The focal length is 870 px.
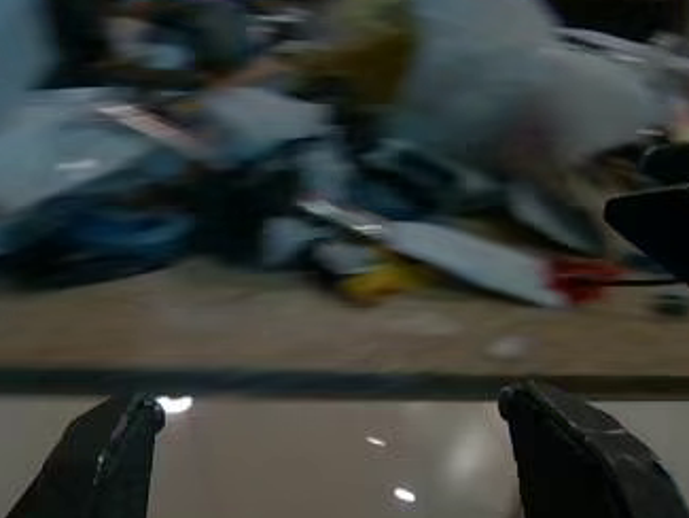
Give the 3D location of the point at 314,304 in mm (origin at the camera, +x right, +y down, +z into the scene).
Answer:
(-13, 21, 390)

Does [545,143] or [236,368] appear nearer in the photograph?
[236,368]

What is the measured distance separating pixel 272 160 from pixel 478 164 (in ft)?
0.58

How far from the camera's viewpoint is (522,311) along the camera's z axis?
1.393ft

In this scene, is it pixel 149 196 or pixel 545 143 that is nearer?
pixel 149 196

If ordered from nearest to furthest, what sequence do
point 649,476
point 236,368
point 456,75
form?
point 649,476 → point 236,368 → point 456,75

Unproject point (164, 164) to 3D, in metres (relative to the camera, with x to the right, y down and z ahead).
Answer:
(-0.087, -0.045, 0.419)

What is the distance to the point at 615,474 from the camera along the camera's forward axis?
85 millimetres

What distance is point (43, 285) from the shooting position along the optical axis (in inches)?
14.27

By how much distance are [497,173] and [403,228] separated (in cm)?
13.1

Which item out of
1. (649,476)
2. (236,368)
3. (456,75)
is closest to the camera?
(649,476)

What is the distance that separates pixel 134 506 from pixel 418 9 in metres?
0.48

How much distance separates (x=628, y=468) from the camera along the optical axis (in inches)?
3.38

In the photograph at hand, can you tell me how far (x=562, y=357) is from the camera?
1.289 ft

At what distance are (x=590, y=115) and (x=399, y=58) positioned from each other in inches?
4.93

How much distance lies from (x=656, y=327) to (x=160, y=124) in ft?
0.87

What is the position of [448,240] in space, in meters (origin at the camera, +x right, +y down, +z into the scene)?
(0.053, -0.009, 0.453)

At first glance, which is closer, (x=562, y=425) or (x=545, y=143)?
(x=562, y=425)

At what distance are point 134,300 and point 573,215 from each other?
27.8 cm

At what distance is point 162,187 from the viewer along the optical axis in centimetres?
41.9

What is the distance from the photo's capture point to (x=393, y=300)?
40.9 centimetres

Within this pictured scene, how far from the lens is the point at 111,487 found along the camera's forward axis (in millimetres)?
81

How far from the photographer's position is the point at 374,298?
405 mm
